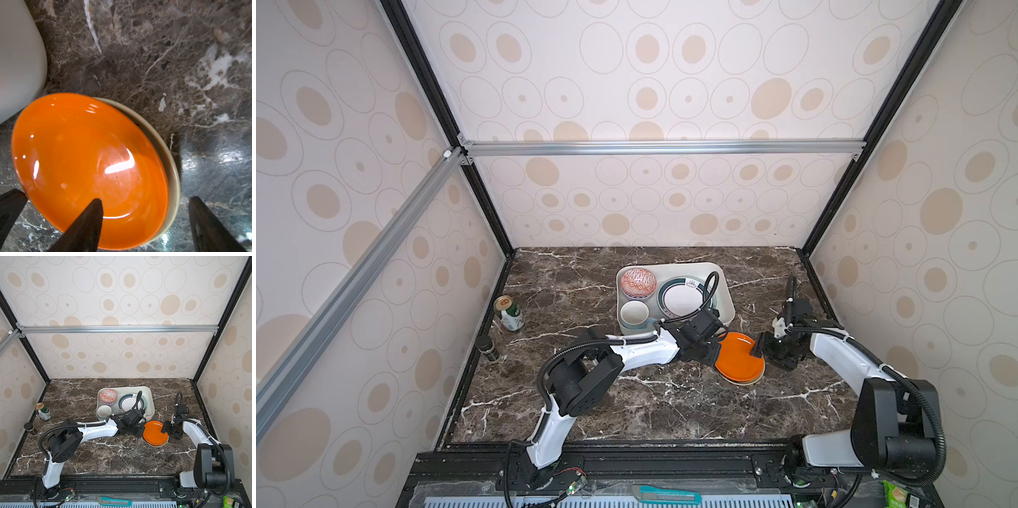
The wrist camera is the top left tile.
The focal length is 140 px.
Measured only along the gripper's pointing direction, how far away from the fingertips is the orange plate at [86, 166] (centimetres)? That'd be 4.5 cm.
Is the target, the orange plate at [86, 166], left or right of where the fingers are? My answer: left.
